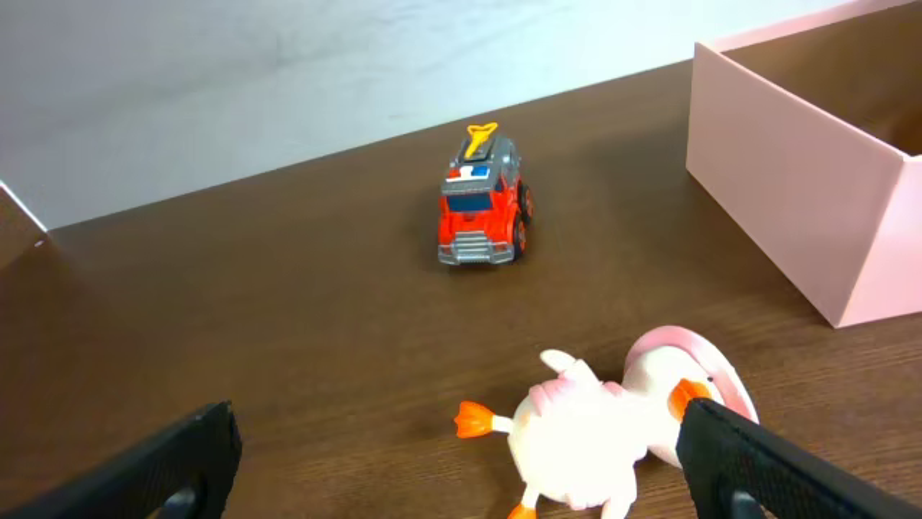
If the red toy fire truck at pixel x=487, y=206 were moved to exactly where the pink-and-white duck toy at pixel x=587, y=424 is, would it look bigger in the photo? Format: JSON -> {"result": "yes"}
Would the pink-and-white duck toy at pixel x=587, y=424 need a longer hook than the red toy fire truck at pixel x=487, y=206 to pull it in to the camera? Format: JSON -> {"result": "no"}
